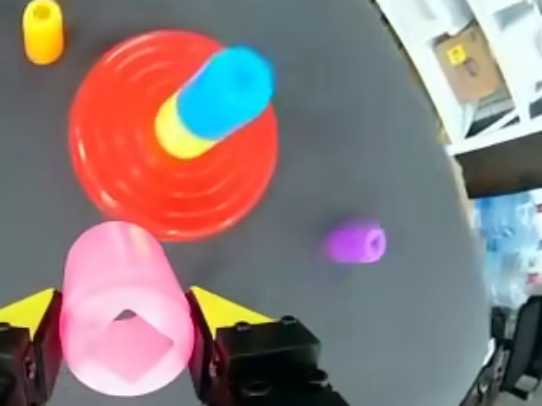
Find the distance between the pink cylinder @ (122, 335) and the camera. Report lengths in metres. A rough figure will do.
Looks like 0.08 metres.
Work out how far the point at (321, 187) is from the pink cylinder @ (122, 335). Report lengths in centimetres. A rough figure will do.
30 centimetres
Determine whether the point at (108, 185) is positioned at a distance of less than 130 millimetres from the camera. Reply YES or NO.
NO
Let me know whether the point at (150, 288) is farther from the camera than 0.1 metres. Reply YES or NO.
NO
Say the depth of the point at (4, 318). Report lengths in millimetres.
Approximately 67 millimetres.
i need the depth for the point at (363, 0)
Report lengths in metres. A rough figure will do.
Its depth is about 0.44 metres.
